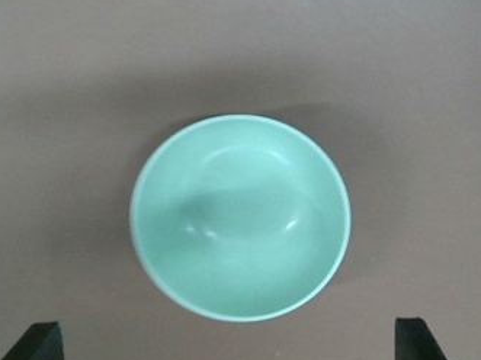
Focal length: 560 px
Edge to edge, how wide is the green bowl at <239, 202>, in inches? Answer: Width-wise, the green bowl at <239, 202> comes in at 5.4 in.
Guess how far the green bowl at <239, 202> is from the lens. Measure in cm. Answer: Measured from the camera, the green bowl at <239, 202> is 39.9 cm away.
